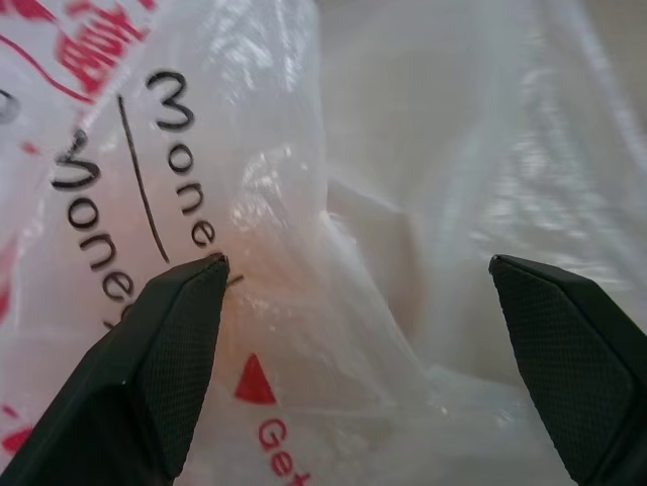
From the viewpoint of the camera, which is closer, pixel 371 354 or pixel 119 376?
pixel 119 376

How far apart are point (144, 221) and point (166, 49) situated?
4.7 centimetres

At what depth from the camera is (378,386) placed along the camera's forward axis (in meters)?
0.116

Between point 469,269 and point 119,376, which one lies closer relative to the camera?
point 119,376

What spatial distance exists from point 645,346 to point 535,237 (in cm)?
6.6

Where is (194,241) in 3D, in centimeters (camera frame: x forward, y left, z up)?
(10.6, 3.4, 0.1)

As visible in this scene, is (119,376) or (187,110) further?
(187,110)

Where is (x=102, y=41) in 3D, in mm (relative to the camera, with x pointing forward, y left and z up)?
(104, 59, 54)

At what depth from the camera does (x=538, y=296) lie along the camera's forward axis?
0.277ft

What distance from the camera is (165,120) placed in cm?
10.3

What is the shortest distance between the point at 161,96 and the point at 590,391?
11.5cm

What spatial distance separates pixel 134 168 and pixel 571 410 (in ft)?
0.361

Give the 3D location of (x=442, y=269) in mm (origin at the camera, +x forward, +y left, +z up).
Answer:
(119, -35, -7)

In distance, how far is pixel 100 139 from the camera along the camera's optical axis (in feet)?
0.326

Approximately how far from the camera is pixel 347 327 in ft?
0.378

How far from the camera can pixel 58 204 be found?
97mm

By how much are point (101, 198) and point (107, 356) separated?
51 mm

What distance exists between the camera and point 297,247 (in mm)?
113

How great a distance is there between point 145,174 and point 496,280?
9.5 cm

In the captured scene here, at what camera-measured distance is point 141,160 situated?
101 millimetres

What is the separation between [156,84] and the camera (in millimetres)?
103
